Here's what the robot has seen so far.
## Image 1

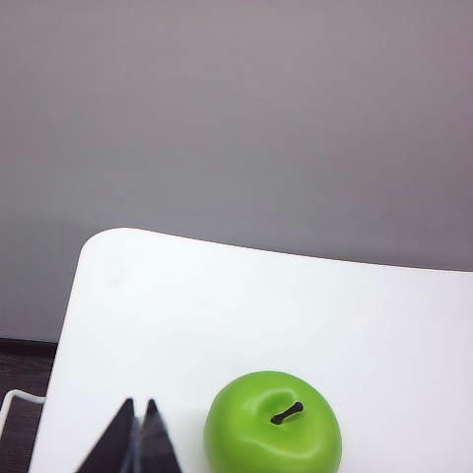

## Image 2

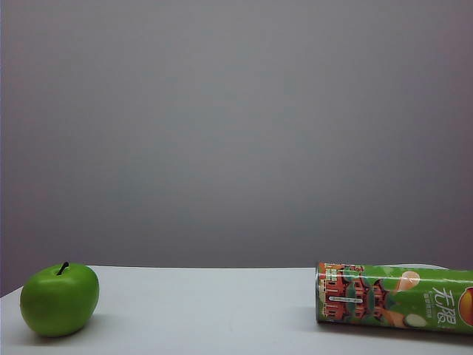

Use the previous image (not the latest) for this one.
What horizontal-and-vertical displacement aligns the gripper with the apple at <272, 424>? 0.059 m to the right and 0.134 m down
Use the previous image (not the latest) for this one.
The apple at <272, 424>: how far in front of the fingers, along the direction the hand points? approximately 0.105 m
